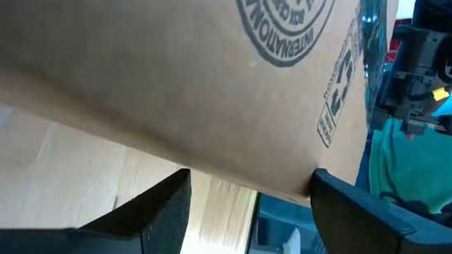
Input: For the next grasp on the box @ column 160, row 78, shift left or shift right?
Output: Hmm, left.
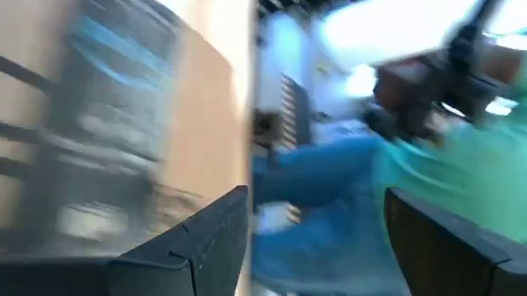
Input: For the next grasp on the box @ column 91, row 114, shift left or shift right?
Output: Hmm, left.
